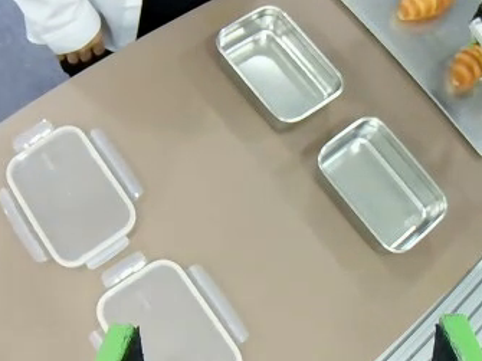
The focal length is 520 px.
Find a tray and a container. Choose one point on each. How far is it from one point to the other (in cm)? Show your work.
Tray: at (377, 180), depth ≈ 77.7 cm
Container: at (271, 58), depth ≈ 81.2 cm
Offset across the image ≈ 25.4 cm
Depth offset = 81.2 - 77.7 = 3.5 cm
Straight-line distance = √(offset across the image² + depth offset²) = √(25.4² + 3.5²) = 25.6 cm
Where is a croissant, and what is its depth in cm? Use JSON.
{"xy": [428, 0], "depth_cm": 86.9}
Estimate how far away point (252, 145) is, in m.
0.760
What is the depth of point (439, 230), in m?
0.778
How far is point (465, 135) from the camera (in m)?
0.841
